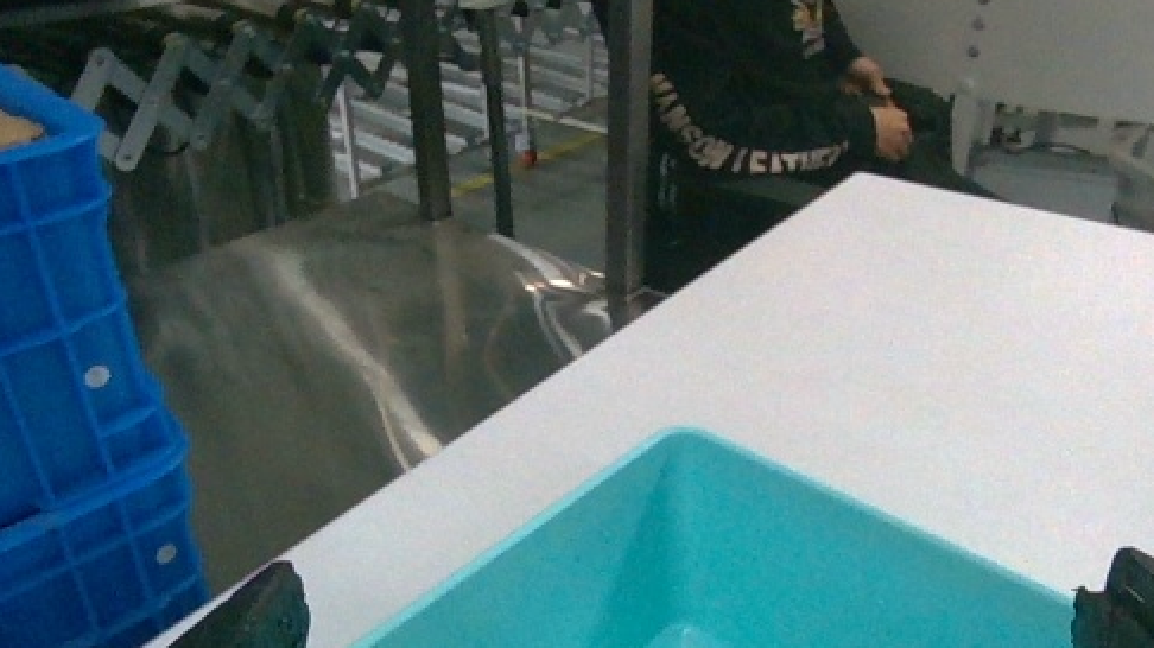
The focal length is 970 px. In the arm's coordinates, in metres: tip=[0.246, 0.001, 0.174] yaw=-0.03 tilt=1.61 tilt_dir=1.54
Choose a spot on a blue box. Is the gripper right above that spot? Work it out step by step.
Blue box: pixel (1, 395)
Where the gripper would land: below the image
Gap right in the image ≈ -0.266 m
Gap up in the image ≈ 0.264 m
Image right, in the arm's axes = (cos(yaw), sin(yaw)) = (cos(-0.03), sin(-0.03)) = (1.000, -0.030)
Image up, in the arm's axes = (-sin(yaw), cos(yaw)) = (0.030, 1.000)
Move = gap right * image right + gap up * image up = -0.266 * (1.000, -0.030) + 0.264 * (0.030, 1.000) = (-0.258, 0.272) m
Target = tip + move = (0.246, 0.001) + (-0.258, 0.272) = (-0.012, 0.273) m
Distance to move = sqrt((-0.258)^2 + 0.272^2) = 0.375 m
Lined up (within 0.02 m)? 0.375 >= 0.02, so no
